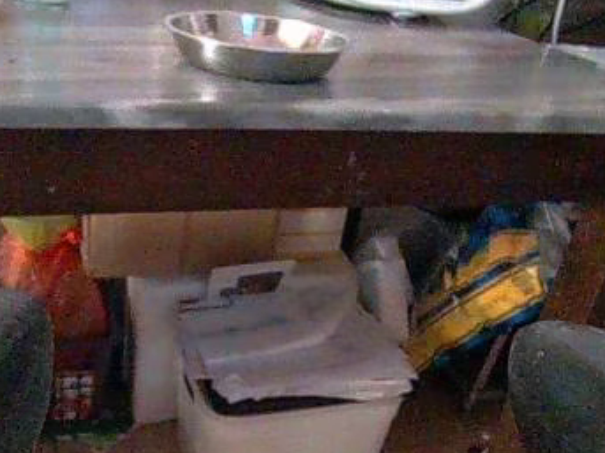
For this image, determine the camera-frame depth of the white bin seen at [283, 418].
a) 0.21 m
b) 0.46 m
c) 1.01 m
c
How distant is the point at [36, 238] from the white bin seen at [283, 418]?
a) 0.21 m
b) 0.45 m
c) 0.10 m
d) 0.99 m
b
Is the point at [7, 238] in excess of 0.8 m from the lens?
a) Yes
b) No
a
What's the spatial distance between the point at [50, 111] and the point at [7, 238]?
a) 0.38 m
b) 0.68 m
b
